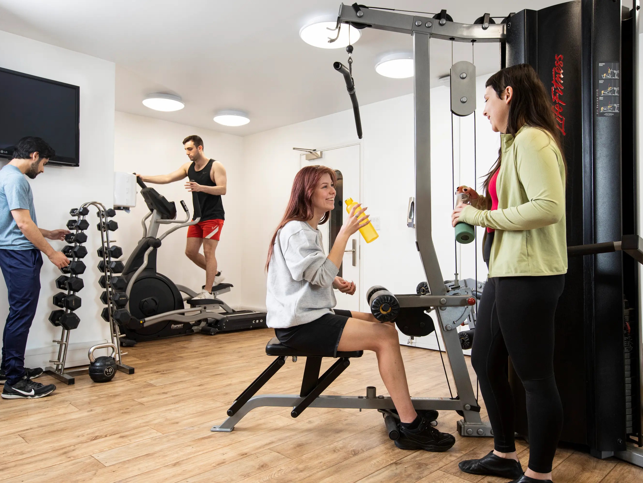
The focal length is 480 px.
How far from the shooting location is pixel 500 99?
1.53 metres

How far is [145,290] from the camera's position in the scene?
13.9 feet

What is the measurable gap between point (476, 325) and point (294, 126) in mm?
4231

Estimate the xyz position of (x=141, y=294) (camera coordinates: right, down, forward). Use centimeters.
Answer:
(-159, 47, 419)

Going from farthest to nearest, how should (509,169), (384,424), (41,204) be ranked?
(41,204) > (384,424) > (509,169)

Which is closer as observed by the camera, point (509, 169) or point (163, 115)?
point (509, 169)

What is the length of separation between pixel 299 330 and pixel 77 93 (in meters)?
2.61

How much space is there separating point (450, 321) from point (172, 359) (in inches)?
91.8

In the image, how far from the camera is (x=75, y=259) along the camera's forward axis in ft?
9.80

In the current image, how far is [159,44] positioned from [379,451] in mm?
3019

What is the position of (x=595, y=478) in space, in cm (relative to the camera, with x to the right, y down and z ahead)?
(96, 83, 167)

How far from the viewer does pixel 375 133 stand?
4655 millimetres

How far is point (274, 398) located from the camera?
2072 mm

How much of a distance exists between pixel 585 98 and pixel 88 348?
335 centimetres

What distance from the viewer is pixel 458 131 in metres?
4.07

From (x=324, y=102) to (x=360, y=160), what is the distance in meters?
0.67

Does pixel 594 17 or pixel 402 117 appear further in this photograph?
pixel 402 117

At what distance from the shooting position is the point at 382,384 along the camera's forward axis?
2940 millimetres

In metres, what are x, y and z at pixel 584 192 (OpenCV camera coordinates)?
(1.04, -0.19, 1.89)

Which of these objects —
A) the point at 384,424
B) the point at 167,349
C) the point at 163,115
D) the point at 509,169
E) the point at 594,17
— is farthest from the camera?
the point at 163,115

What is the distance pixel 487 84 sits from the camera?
1584 millimetres

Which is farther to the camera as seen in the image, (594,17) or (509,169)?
(594,17)

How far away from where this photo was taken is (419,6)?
2.80 meters
